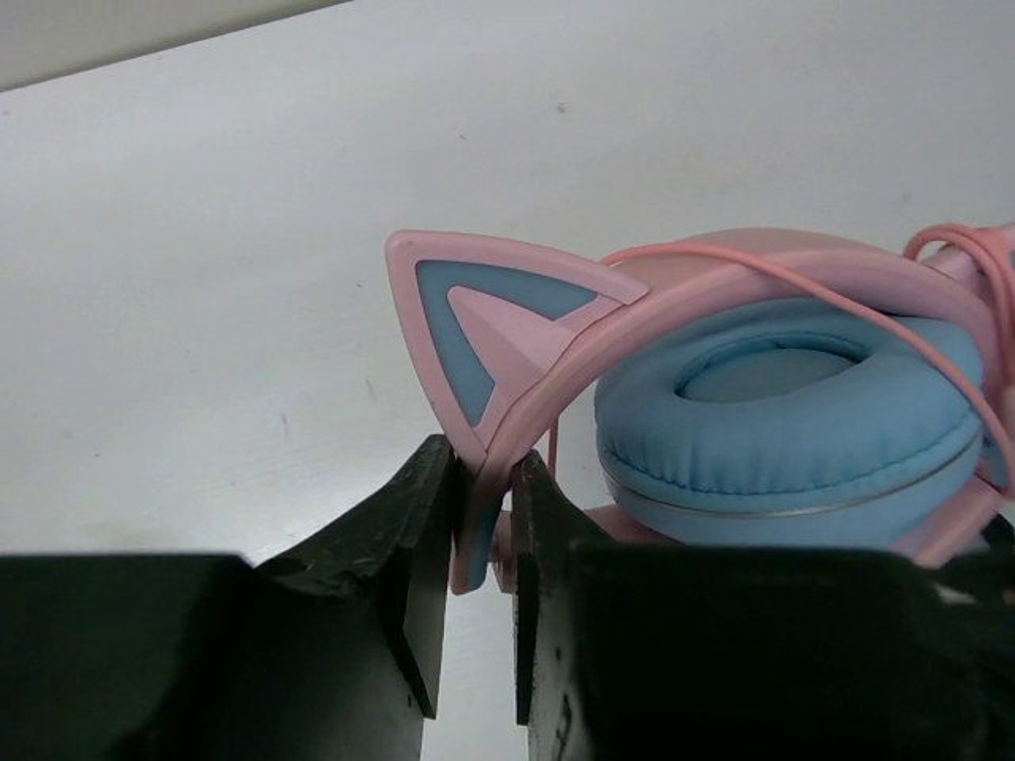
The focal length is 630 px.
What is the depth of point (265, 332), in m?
0.452
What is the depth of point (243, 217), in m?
0.468
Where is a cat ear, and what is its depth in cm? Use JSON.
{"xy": [492, 308], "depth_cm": 12.6}
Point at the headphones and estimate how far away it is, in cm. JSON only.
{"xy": [804, 389], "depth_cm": 13.7}
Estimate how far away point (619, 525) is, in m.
0.160
